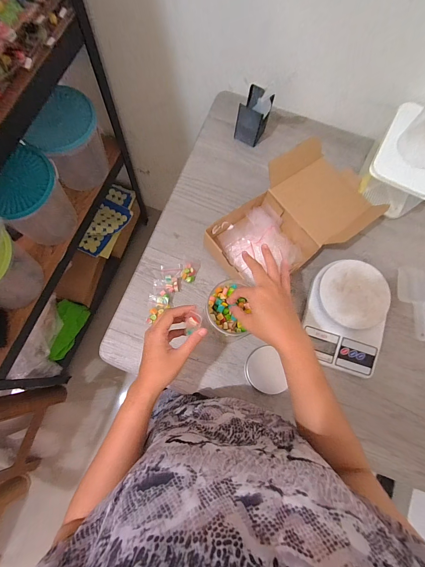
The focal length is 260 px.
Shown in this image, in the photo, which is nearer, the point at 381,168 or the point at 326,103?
the point at 381,168

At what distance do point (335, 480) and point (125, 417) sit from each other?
0.250 metres

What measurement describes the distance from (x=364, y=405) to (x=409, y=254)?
0.331 m

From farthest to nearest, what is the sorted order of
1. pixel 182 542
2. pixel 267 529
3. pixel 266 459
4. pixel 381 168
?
pixel 381 168 → pixel 266 459 → pixel 267 529 → pixel 182 542

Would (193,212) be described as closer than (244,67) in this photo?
Yes

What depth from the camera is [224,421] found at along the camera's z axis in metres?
0.342

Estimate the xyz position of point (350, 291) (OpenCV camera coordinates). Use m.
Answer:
(0.267, 0.022, 0.536)

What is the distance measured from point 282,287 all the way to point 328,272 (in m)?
0.203

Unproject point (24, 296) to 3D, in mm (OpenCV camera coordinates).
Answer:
(-606, 47, 810)

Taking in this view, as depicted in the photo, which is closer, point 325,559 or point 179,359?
point 325,559

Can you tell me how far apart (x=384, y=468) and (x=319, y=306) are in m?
0.327

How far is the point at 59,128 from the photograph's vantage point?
72.1cm

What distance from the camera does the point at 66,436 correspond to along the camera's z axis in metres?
1.153

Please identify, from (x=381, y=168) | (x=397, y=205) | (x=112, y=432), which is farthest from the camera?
(x=397, y=205)

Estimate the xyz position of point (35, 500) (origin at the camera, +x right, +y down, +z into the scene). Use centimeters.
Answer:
(-82.1, 100.7, 105.4)

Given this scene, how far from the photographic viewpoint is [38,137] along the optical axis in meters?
0.686

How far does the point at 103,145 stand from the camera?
907 millimetres

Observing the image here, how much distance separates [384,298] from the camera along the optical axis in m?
0.534

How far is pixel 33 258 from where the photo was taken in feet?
2.730

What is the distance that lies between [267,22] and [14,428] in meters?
1.720

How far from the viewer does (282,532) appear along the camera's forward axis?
18.5 centimetres

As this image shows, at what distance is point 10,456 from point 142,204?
1.376 metres

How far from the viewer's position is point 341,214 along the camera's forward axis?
0.561 m
